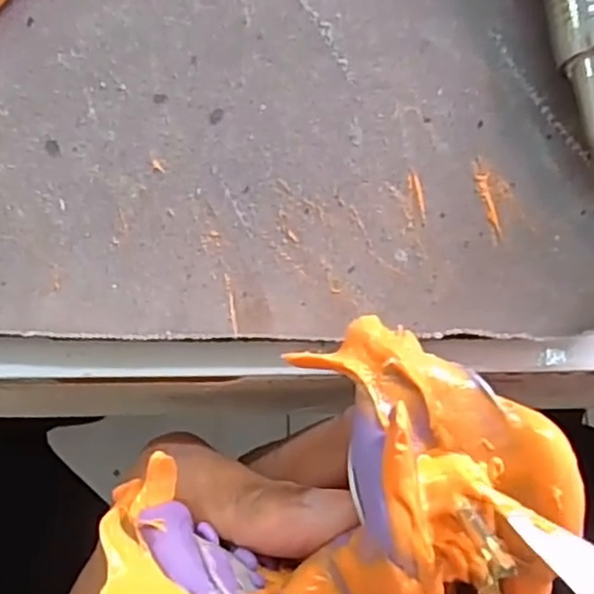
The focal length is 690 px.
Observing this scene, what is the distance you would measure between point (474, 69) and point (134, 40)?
6.6cm

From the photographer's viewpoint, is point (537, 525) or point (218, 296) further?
point (218, 296)

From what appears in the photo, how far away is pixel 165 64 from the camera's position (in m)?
0.133

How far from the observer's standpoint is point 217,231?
0.415 ft

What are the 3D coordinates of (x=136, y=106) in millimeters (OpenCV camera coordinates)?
(-30, -35, 131)

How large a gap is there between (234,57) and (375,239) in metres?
0.044

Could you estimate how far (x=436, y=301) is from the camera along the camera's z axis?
12.7 centimetres

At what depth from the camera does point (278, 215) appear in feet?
0.421

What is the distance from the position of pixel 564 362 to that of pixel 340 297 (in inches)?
1.73

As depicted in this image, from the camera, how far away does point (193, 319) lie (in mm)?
120

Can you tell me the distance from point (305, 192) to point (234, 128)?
0.018 m

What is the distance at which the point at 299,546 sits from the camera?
4.58 inches

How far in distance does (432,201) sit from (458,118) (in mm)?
18

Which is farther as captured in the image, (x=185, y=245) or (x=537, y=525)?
(x=185, y=245)

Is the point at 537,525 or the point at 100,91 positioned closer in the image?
the point at 537,525

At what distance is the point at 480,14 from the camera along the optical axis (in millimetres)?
143

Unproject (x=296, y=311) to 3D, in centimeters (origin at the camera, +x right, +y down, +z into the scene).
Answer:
(0.0, 0.3, 12.3)

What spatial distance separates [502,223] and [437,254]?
0.014m

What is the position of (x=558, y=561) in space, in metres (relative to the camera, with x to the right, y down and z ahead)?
(0.038, 0.038, 0.099)

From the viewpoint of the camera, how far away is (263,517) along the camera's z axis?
4.66 inches

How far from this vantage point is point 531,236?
131mm
